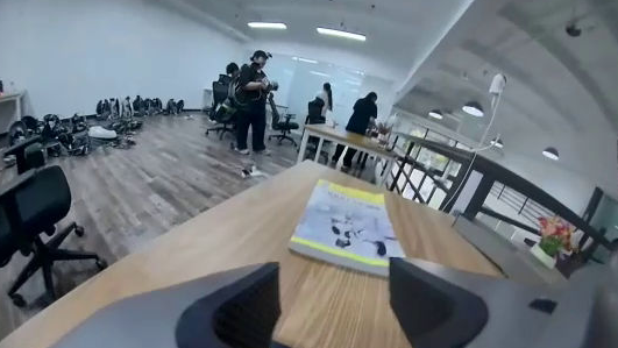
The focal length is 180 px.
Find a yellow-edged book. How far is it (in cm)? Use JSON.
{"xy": [347, 222], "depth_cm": 33.0}
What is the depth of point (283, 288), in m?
0.187
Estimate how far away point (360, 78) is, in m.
4.816
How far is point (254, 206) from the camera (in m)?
0.319
